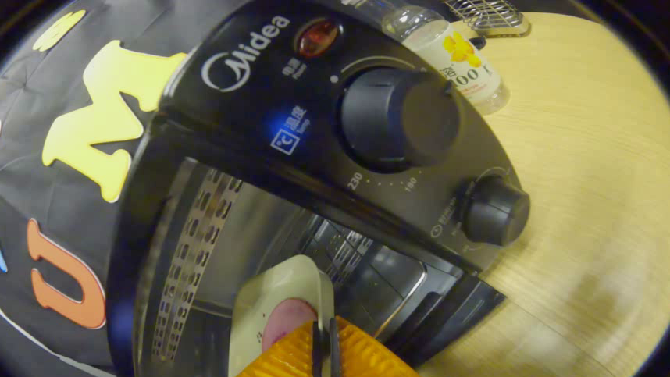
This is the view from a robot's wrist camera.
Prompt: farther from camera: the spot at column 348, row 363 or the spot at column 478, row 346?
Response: the spot at column 478, row 346

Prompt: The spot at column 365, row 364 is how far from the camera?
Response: approximately 0.076 m

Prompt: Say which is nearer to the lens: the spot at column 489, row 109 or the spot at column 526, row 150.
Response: the spot at column 526, row 150

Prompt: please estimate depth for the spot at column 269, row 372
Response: approximately 0.068 m

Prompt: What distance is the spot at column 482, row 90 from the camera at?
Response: approximately 0.206 m

